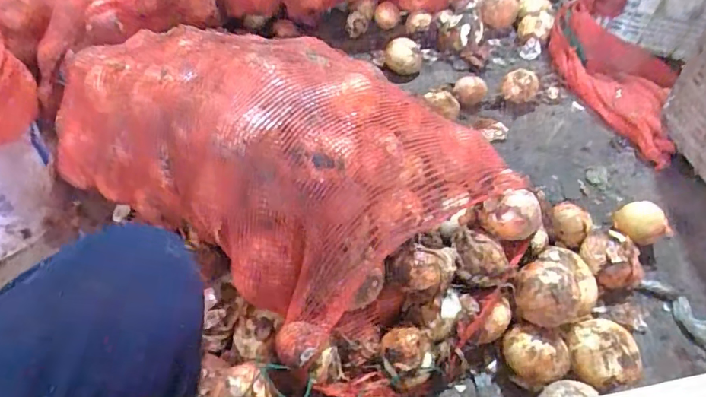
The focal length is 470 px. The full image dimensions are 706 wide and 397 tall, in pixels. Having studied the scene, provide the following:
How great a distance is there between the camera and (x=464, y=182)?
25.61 inches

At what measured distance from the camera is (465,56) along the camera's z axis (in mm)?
1170

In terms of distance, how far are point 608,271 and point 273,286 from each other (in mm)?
500

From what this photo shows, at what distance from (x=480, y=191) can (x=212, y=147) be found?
362 millimetres

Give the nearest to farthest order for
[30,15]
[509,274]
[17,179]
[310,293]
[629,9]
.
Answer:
[310,293]
[509,274]
[17,179]
[30,15]
[629,9]

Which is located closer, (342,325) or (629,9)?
(342,325)

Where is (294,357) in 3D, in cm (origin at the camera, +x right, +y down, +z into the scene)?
(-6.7, 18.3, 53.8)

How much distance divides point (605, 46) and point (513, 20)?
24.8 cm

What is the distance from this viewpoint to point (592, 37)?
1.233 metres

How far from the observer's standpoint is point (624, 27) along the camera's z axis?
1.194 meters

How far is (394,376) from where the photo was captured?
58.3 centimetres

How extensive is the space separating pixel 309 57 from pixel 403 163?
21.1 cm

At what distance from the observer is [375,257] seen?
59.4 centimetres

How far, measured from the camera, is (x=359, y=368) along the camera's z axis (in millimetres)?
597

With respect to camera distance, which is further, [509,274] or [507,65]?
[507,65]

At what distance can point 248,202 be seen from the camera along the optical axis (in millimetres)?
561

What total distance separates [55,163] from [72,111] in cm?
12.5

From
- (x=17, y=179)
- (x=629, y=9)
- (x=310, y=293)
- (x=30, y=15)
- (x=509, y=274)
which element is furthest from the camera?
(x=629, y=9)

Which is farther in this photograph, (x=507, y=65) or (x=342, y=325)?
(x=507, y=65)

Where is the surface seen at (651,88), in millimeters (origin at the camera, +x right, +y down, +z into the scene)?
(654, -241, 1026)

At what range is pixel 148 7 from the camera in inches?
35.99

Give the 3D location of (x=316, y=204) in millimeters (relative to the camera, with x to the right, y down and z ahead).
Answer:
(-44, 7, 566)

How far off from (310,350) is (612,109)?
2.865ft
